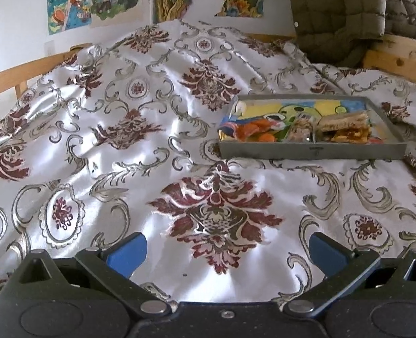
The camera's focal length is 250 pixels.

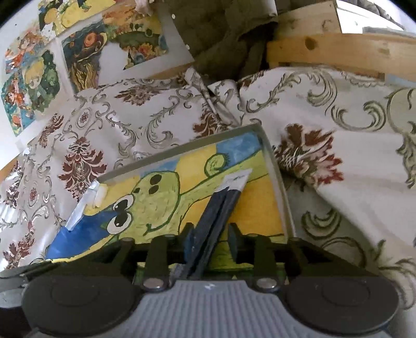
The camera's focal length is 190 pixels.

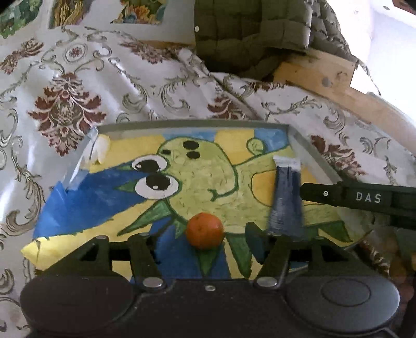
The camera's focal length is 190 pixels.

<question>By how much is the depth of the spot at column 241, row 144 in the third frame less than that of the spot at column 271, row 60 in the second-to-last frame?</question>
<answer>6.8 centimeters</answer>
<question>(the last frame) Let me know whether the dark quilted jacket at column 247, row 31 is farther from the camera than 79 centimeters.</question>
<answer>No</answer>
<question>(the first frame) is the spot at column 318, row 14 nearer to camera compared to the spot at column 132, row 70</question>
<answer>No</answer>
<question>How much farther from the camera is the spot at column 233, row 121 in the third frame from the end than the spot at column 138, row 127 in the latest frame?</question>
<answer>20.8 centimeters</answer>
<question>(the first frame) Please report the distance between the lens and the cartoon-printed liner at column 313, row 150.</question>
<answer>~39.9 centimeters</answer>
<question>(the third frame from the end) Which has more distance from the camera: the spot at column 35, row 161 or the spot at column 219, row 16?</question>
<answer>The spot at column 219, row 16</answer>
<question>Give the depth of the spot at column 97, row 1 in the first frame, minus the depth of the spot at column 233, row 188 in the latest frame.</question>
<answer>68.5 centimeters</answer>
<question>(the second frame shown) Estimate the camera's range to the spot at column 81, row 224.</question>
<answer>~29.9 centimeters</answer>
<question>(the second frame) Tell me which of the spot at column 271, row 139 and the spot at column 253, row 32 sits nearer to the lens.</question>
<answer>The spot at column 271, row 139</answer>
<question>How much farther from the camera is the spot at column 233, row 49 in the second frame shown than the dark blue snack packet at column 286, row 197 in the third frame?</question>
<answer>20.0 centimeters</answer>
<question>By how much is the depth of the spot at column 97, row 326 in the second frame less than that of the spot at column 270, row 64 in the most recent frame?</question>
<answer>45.2 centimeters</answer>
